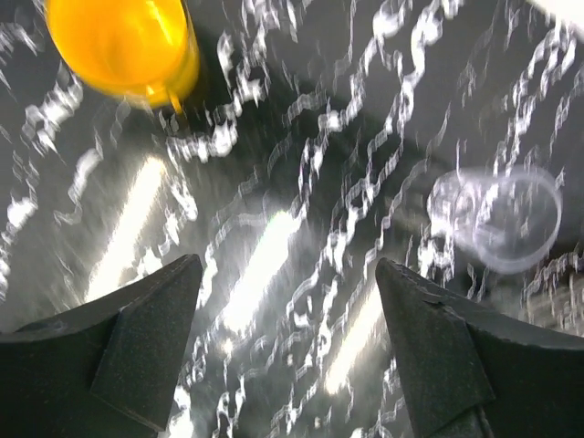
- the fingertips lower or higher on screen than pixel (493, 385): Higher.
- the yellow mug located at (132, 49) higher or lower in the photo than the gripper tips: Higher.
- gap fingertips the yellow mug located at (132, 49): 26.3 cm.
